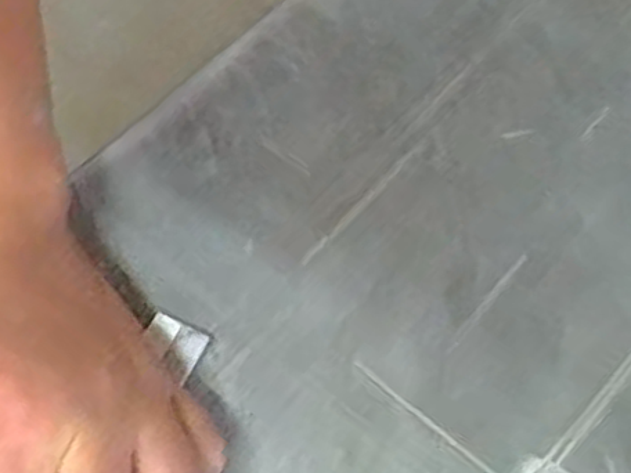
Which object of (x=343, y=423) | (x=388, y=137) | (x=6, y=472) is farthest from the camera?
(x=388, y=137)

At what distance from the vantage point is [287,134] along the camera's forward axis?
40.0cm

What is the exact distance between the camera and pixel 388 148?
0.403 metres

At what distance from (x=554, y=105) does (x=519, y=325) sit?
0.348 ft

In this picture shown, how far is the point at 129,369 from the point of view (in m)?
0.286

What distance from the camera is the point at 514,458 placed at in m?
0.329

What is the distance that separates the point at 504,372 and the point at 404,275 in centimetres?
5.3

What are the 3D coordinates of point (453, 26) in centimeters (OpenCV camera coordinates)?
(6.2, -9.6, 44.0)

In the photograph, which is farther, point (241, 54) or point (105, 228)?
point (241, 54)

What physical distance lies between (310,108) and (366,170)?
3.8 cm

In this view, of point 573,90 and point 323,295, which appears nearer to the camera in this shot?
point 323,295

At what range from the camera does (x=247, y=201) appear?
0.383m

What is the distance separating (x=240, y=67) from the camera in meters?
0.417

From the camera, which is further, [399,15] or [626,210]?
[399,15]

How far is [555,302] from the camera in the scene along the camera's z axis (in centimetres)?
36.7

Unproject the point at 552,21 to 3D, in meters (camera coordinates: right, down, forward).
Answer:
(0.106, -0.097, 0.438)

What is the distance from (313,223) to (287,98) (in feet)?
0.202

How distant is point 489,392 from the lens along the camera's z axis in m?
0.343

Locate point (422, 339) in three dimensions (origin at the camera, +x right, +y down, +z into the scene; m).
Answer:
(0.039, 0.038, 0.354)

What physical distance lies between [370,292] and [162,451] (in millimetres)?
120

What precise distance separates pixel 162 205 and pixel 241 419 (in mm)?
97

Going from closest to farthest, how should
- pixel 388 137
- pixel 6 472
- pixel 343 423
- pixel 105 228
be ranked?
pixel 6 472, pixel 343 423, pixel 105 228, pixel 388 137

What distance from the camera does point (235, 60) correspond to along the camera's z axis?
16.50 inches
